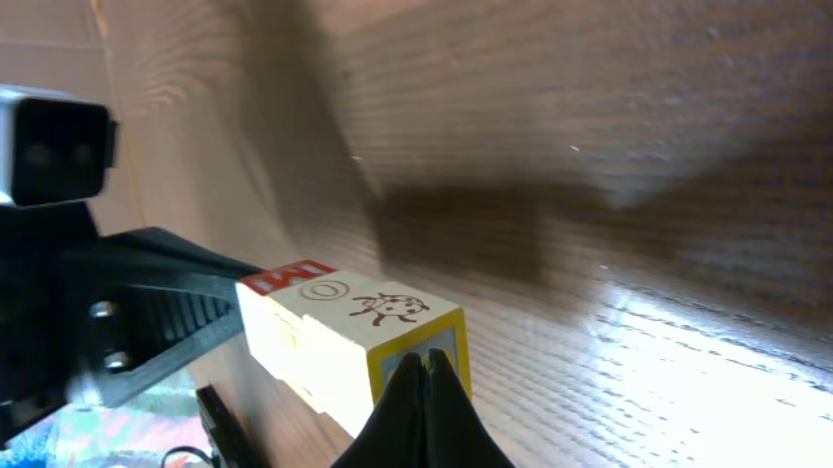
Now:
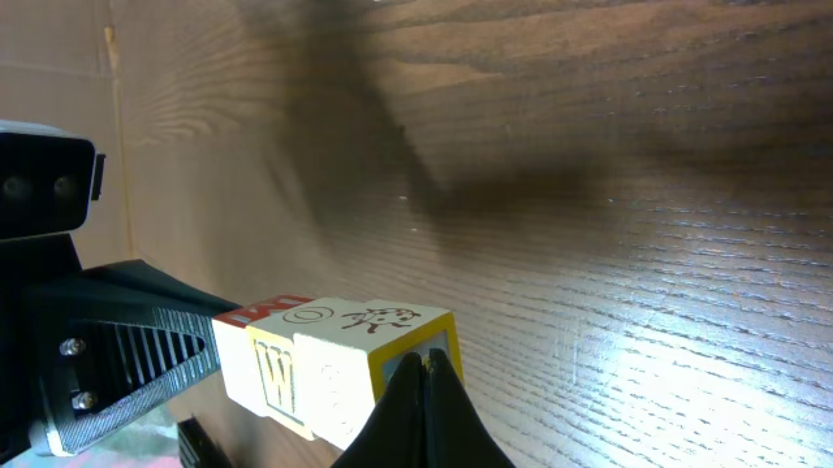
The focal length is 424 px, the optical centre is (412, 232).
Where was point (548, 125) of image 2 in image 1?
[499, 54]
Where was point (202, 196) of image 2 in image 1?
[187, 167]
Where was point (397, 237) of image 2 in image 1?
[354, 203]
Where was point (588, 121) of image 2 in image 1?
[546, 43]
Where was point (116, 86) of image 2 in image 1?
[109, 56]
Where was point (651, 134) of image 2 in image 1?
[624, 53]
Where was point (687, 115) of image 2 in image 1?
[672, 19]
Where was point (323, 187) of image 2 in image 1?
[283, 150]
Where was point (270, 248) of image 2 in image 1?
[246, 219]
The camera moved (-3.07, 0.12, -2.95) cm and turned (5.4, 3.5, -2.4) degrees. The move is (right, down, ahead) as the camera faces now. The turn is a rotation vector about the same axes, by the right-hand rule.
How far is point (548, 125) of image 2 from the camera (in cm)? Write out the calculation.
In image 1: (499, 54)
Lens distortion: small
With the camera's turn undone = (499, 54) rotated by (-5.4, -3.5, 2.4) degrees = (476, 104)
Parallax in x = 476 - 548 = -72 px
Pixels from centre = 476 - 412 = 64 px
Depth = (focal length · move right - pixels from centre · move ahead) / parallax = (424 · (-3.07) - 64 · (-2.95)) / (-72) = (-1301.68 - (-188.8)) / (-72) = -1112.88 / (-72) = 15.5 cm
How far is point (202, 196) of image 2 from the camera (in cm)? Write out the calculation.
In image 1: (187, 167)
Lens distortion: small
With the camera's turn undone = (187, 167) rotated by (-5.4, -3.5, 2.4) degrees = (158, 196)
Parallax in x = 158 - 202 = -44 px
Pixels from centre = 158 - 412 = -254 px
Depth = (focal length · move right - pixels from centre · move ahead) / parallax = (424 · (-3.07) - (-254) · (-2.95)) / (-44) = (-1301.68 - 749.3) / (-44) = -2050.98 / (-44) = 46.6 cm
